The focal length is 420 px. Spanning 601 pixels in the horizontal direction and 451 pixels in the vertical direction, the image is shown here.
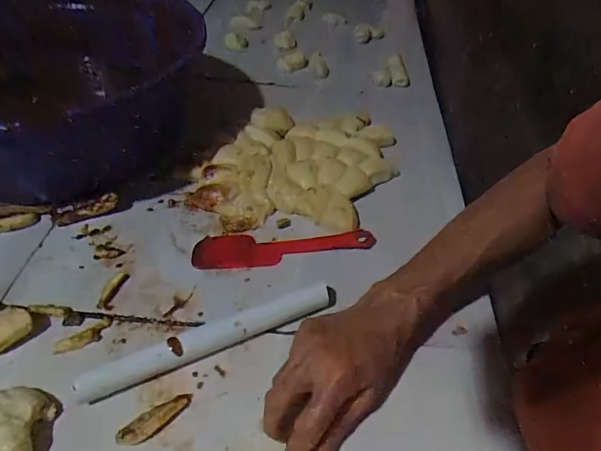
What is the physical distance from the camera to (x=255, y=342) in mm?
404

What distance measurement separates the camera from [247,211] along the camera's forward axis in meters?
0.521

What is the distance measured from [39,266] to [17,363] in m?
0.115

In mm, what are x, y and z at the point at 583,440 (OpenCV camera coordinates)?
(180, 137, 265)

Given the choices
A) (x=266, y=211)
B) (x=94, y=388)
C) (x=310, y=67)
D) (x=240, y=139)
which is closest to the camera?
(x=94, y=388)

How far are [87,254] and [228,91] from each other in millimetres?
344

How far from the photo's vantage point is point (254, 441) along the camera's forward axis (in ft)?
1.127

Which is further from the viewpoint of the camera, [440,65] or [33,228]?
[440,65]

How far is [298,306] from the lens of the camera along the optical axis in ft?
1.346

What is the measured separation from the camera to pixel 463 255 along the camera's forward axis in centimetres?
37.5

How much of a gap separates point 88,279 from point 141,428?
185 millimetres

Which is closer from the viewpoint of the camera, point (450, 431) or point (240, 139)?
point (450, 431)

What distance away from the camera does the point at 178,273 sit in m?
0.459

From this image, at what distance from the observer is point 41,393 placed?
36.3 centimetres

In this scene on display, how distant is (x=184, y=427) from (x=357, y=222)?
0.956 feet

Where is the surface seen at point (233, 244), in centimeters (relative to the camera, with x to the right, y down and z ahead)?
(-7.7, 2.2, 49.1)

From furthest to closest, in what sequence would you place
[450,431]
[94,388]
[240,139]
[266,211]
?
1. [240,139]
2. [266,211]
3. [450,431]
4. [94,388]

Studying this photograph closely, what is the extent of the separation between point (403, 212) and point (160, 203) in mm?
317

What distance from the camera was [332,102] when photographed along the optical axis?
36.64 inches

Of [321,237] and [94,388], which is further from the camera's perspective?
[321,237]

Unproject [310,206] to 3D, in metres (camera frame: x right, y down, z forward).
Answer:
(0.013, -0.024, 0.530)

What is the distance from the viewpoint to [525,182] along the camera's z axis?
363 mm

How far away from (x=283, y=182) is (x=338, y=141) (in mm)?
117
